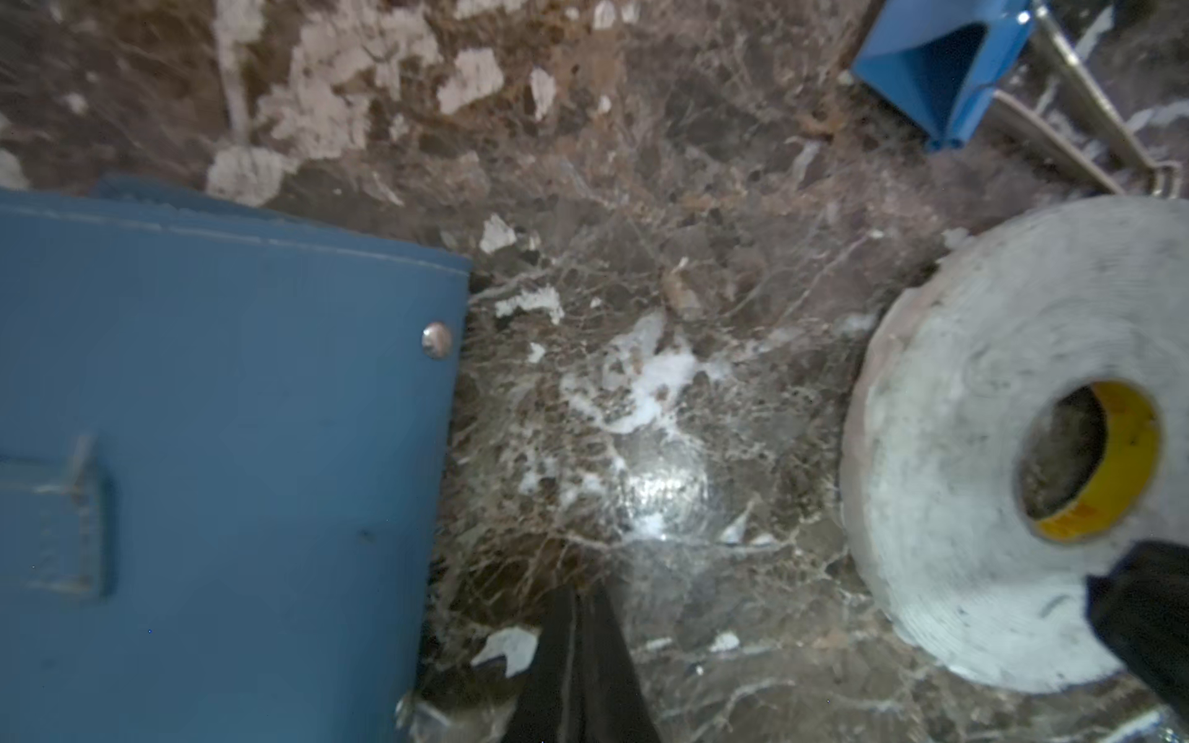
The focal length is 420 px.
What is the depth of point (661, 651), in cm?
10.8
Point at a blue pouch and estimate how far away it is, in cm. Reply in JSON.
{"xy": [225, 449], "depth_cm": 7.1}
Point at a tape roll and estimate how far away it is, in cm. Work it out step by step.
Pixel: (952, 418)
Edge pixels: (1013, 218), (1013, 690)
Size in the image = 690 - 218 = 472 px
Physical size ≈ 11.5 cm
Distance from the camera = focal length × physical size / size in the image = 420 × 11.5 / 472 = 10.2 cm
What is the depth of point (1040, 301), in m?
0.095
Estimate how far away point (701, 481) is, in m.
0.104
